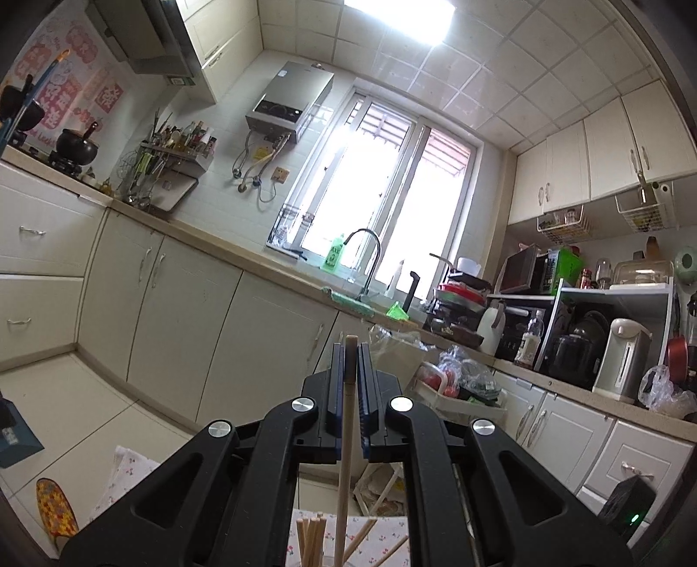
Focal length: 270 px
depth diff the spot at [404, 166] - the spot at [193, 216] ... 0.36 metres
closer to viewer the spot at [142, 233] vs the spot at [283, 114] ... The spot at [142, 233]
closer to viewer the spot at [221, 74] vs the spot at [122, 274] ... The spot at [122, 274]
